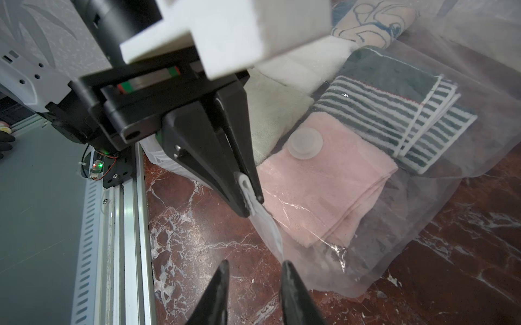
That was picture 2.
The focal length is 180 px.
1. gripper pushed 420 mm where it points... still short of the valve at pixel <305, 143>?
Nope
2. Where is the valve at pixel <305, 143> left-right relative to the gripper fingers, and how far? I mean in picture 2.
77 mm right
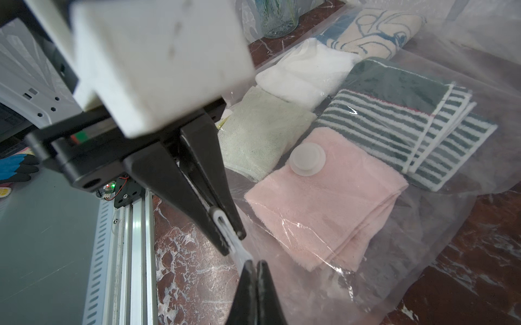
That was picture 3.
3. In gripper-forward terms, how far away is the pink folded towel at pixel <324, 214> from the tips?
Around 122 mm
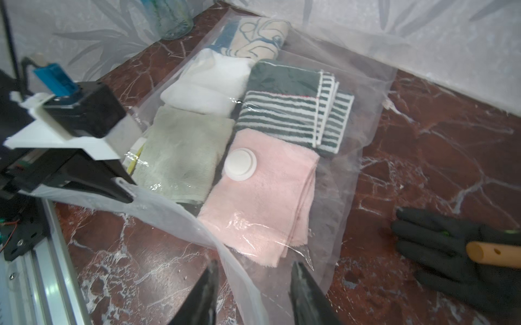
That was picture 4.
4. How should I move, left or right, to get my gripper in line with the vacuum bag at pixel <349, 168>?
Right
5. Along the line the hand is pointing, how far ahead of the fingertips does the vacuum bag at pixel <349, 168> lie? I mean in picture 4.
Around 222 mm
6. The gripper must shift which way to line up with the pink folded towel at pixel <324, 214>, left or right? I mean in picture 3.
Right
